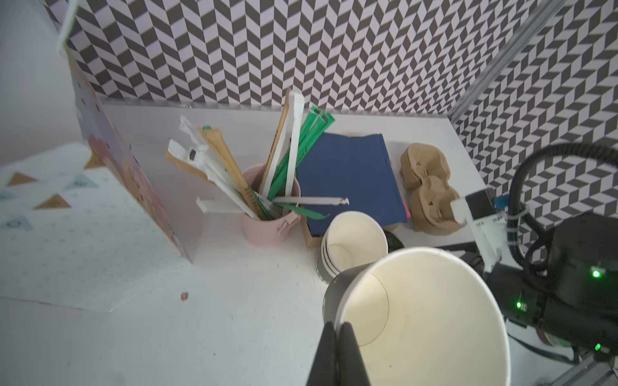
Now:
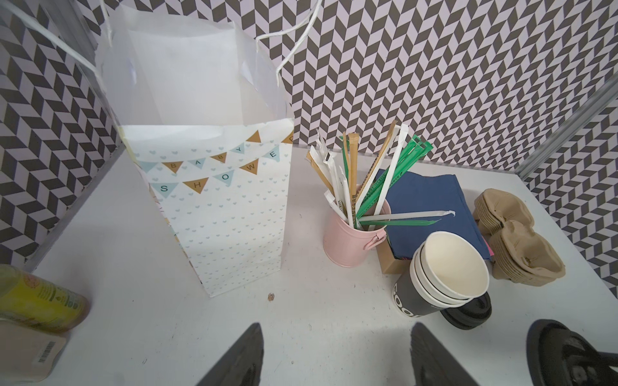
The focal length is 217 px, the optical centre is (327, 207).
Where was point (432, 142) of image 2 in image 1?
[363, 91]
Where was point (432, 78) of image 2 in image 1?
[352, 15]
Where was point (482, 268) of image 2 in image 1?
[382, 240]
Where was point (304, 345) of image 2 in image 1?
[226, 334]
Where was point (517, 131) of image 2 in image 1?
[447, 73]
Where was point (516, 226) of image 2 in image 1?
[433, 182]
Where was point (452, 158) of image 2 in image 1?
[386, 106]
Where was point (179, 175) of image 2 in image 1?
out of view
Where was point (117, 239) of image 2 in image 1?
out of view
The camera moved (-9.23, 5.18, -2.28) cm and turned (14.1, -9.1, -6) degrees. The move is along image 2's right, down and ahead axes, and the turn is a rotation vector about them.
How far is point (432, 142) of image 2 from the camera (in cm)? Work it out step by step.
Same point in image 1: (363, 91)
Lens distortion: small, but non-square pixels can throw off triangulation
Estimated depth ~ 64.9 cm
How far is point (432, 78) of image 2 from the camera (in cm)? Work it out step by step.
Same point in image 1: (352, 15)
Lens distortion: small, but non-square pixels can throw off triangulation
Estimated depth ~ 51.7 cm
